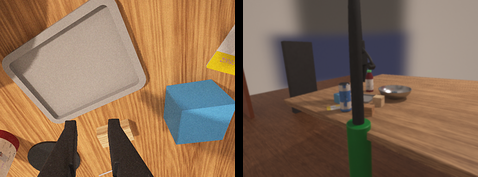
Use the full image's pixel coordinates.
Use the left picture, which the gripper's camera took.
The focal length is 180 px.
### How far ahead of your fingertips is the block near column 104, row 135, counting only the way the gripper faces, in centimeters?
8.3 centimeters

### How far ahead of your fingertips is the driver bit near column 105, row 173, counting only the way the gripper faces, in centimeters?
9.3 centimeters

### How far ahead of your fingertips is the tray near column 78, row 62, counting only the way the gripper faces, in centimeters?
10.2 centimeters

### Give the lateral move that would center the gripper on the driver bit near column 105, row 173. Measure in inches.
right by 1.1 inches

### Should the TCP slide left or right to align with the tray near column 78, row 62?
left

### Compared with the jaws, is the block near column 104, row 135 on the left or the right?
right

